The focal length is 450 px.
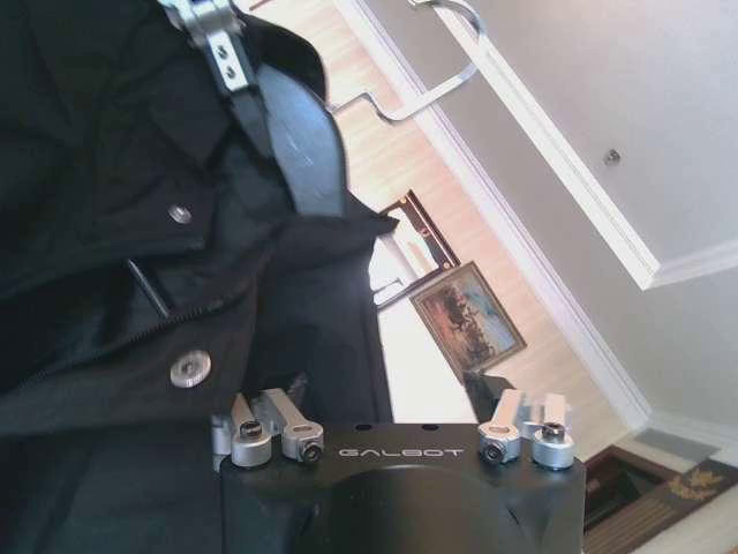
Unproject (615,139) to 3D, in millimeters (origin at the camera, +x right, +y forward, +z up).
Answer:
(1332, 2373, 749)

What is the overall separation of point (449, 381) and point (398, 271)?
3.209ft

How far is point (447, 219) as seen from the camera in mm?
3853

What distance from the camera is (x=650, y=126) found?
210.8 cm

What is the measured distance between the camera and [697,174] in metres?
2.019

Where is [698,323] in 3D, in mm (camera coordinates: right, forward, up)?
(1792, 2395, -233)

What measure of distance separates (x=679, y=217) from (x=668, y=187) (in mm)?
171

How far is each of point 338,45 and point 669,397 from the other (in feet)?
13.078

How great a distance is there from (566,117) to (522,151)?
457 millimetres

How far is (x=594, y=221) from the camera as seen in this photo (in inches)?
108.32

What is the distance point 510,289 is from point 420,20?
2.199 meters

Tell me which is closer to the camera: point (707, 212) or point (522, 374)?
point (707, 212)

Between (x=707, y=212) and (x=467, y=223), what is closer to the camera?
(x=707, y=212)

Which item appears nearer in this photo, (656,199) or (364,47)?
(656,199)

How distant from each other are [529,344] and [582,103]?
6.273 feet

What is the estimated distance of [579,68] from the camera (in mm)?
2322

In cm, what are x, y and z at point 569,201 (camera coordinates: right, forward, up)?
(132.4, 290.1, 51.0)

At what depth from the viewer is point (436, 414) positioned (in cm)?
355.2

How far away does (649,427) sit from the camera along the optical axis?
335.2 cm

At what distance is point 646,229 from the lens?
2538mm

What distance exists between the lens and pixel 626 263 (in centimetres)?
269.9
